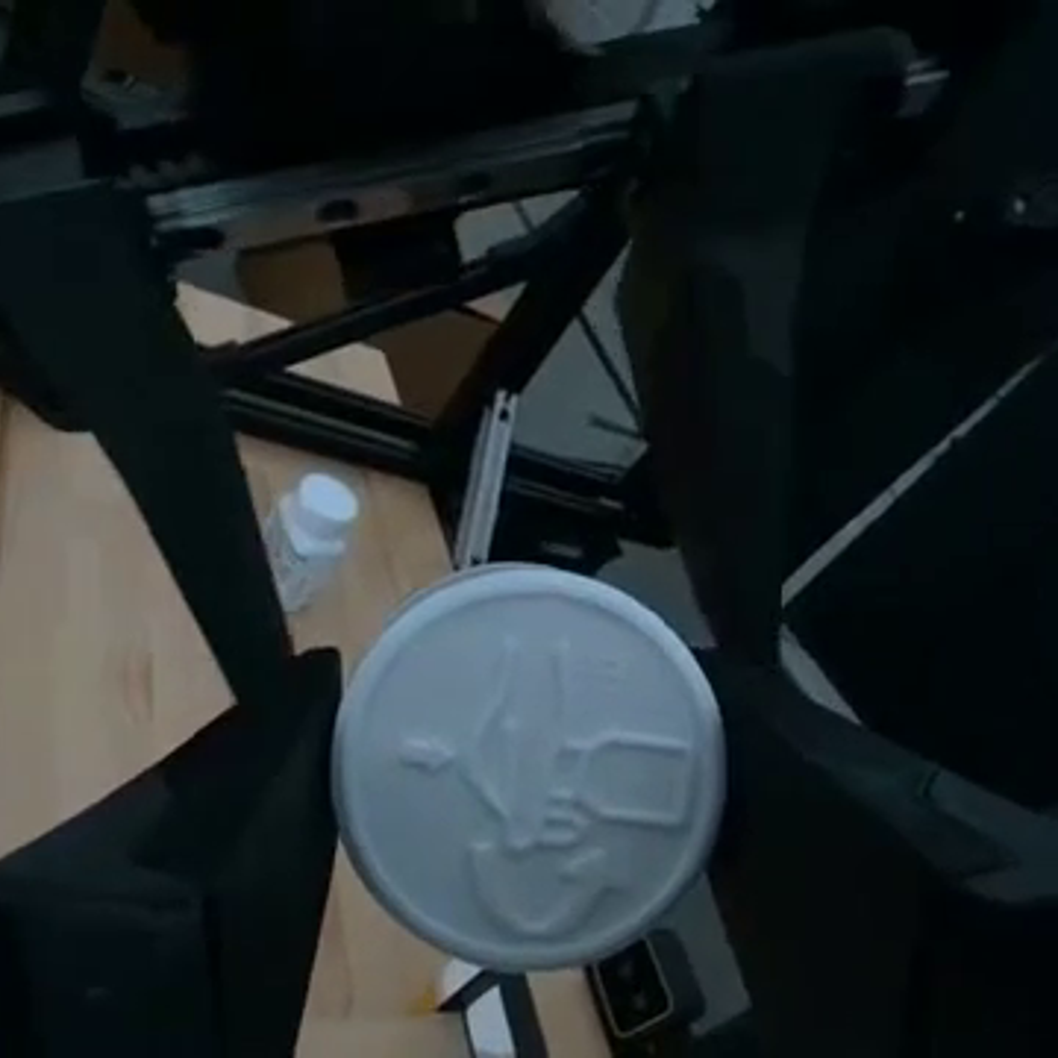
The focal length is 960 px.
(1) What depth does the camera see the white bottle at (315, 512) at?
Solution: approx. 57.0 centimeters
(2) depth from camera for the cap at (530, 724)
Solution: approx. 9.1 centimeters
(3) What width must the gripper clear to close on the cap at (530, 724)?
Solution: approx. 3.7 centimeters
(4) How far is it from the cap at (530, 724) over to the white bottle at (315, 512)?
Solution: approx. 48.7 centimeters
